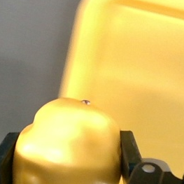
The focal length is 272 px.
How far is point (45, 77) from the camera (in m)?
0.290
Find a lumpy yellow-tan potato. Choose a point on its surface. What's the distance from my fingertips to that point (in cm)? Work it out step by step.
Where the fingertips would meet: pixel (70, 156), depth ~ 16.4 cm
Lumpy yellow-tan potato: pixel (68, 152), depth ~ 12.6 cm
Forward = object depth - fingertip depth = 12.6 - 16.4 = -3.8 cm
Right of the fingertips ~ 0.1 cm
Down from the fingertips ~ -1.6 cm
Straight-line distance = sqrt(forward**2 + right**2 + down**2) = sqrt((-3.8)**2 + 0.1**2 + (-1.6)**2) = 4.1 cm
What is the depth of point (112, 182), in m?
0.132
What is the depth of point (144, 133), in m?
0.297
